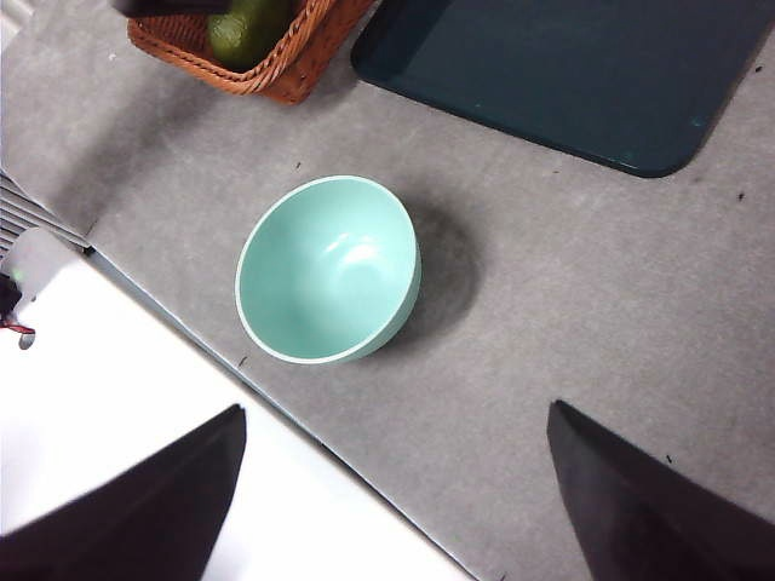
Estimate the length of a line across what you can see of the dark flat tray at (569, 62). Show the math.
Real size ≈ 23.4 cm
Opposite edges: (384, 88), (734, 88)
Size in pixels = 734 - 384 = 350 px
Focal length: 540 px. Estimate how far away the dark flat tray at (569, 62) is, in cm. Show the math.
Depth = focal length * real size / size in pixels = 540 * 23.4 / 350 = 36.1 cm
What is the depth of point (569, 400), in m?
0.30
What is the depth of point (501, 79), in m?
0.38
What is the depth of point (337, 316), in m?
0.37
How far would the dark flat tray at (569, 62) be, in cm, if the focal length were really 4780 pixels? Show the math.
Depth = focal length * real size / size in pixels = 4780 * 23.4 / 350 = 319.6 cm
